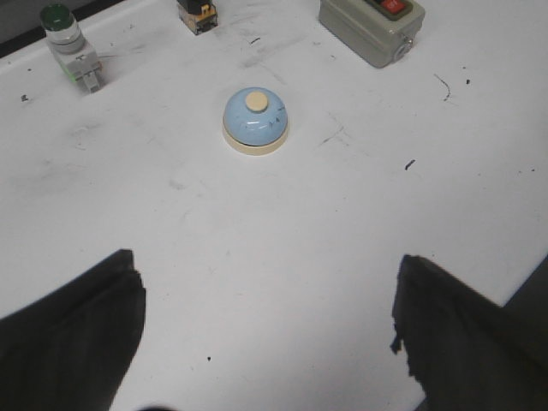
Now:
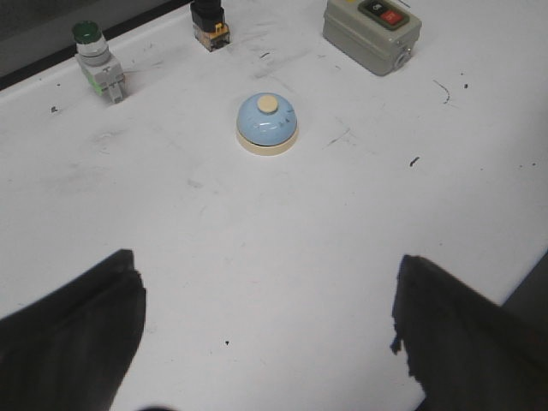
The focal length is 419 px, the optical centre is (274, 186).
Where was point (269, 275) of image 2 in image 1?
[254, 287]
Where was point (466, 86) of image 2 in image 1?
[468, 81]
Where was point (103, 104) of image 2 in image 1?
[78, 94]
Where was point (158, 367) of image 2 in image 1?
[137, 387]
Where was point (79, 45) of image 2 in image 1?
[48, 32]
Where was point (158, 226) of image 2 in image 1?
[138, 232]
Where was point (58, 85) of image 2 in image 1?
[29, 70]
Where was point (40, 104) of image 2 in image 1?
[10, 90]
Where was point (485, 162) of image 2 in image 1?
[483, 166]
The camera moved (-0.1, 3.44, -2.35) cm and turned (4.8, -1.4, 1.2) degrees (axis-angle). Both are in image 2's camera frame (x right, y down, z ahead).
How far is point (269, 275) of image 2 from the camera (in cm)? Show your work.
Match in image 1: (254, 287)
Lens distortion: small
Corrected for the turn = (254, 287) rotated by (-4.8, 1.4, -1.2) degrees = (266, 325)
Disparity in y = 325 − 275 = 50 px
Pixels from centre = 325 − 186 = 139 px
Depth = (focal length × move down − pixels from centre × move ahead) ÷ disparity = (419 × 3.44 − 139 × (-2.35)) ÷ 50 = (1441.36 − (-326.65)) ÷ 50 = 1768.01 ÷ 50 = 35.4 cm
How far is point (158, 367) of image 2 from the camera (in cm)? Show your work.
Match in image 1: (137, 387)
Lens distortion: small
Corrected for the turn = (137, 387) rotated by (-4.8, 1.4, -1.2) degrees = (147, 433)
Disparity in y = 433 − 367 = 66 px
Pixels from centre = 433 − 186 = 247 px
Depth = (focal length × move down − pixels from centre × move ahead) ÷ disparity = (419 × 3.44 − 247 × (-2.35)) ÷ 66 = (1441.36 − (-580.45)) ÷ 66 = 2021.81 ÷ 66 = 30.6 cm
